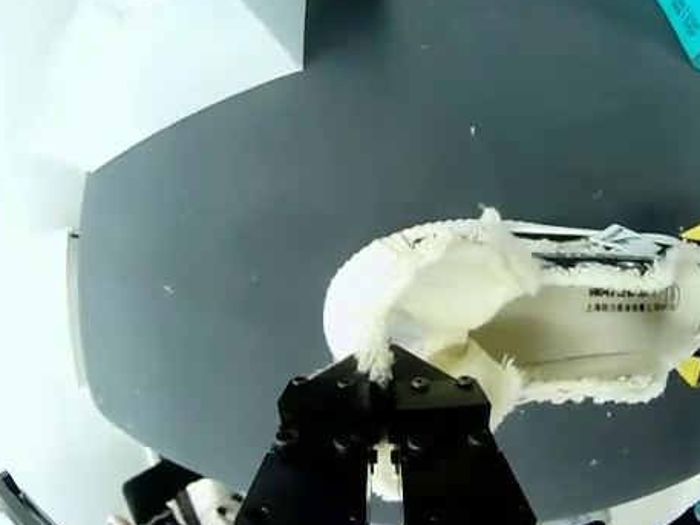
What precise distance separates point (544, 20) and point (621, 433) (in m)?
0.339

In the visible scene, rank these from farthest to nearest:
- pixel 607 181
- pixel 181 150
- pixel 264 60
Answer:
pixel 181 150 > pixel 264 60 > pixel 607 181

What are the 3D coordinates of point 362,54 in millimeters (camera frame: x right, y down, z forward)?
(7, -170, 226)

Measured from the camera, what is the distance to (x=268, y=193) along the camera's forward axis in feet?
0.810

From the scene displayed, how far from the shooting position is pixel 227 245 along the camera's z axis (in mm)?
259

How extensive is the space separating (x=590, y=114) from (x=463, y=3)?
14.3 cm

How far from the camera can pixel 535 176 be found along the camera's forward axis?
183mm

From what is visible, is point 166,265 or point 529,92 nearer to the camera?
point 529,92

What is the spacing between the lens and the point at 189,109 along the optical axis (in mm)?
266

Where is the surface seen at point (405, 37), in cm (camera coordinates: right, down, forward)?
(4.1, -18.2, 21.4)

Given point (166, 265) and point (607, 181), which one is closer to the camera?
point (607, 181)

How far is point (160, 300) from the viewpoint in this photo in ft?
0.948

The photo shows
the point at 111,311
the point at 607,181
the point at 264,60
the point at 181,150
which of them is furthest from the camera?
the point at 111,311

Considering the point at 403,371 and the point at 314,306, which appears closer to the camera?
the point at 403,371

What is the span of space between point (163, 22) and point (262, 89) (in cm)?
12.2

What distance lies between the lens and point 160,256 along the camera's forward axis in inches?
11.42

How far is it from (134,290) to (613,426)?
0.466 metres

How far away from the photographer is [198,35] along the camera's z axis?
0.164 m

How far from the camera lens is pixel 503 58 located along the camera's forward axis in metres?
0.188

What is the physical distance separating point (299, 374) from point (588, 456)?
0.768 feet

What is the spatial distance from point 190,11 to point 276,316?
225 mm

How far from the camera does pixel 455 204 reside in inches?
7.90

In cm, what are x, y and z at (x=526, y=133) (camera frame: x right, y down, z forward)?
(11.9, -8.7, 18.5)
